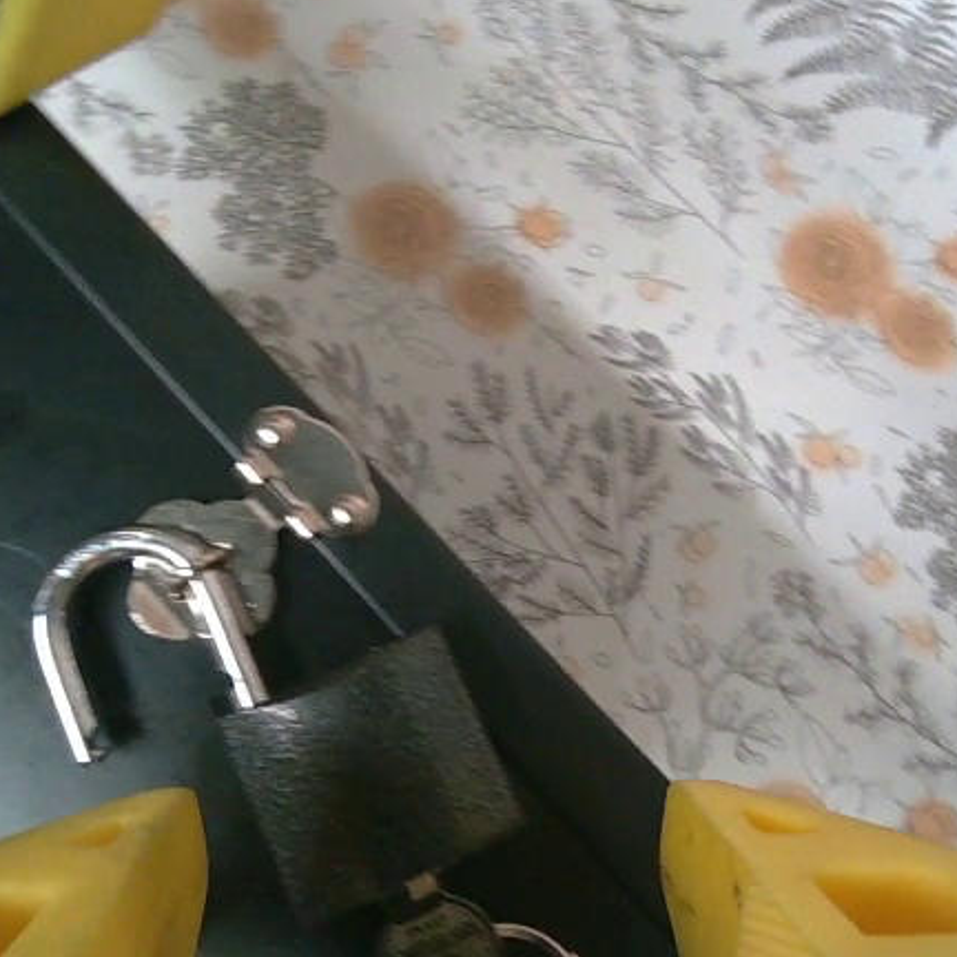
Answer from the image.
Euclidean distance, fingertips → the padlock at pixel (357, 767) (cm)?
1.5 centimetres in a straight line.
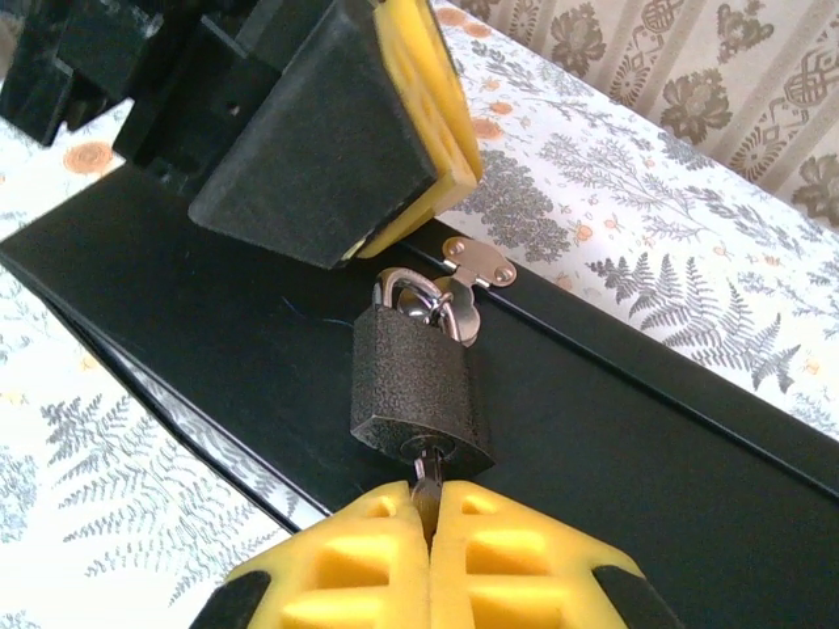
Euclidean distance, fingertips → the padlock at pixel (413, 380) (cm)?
2.4 centimetres in a straight line.
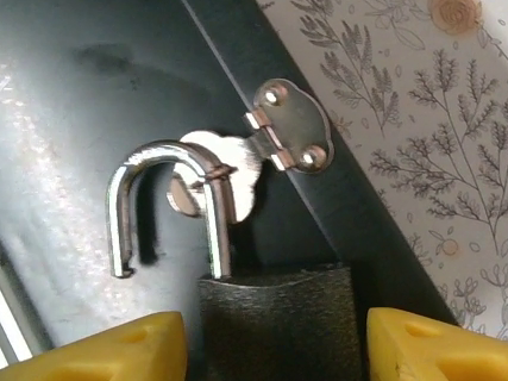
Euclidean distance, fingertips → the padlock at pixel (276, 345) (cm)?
0.4 centimetres in a straight line.
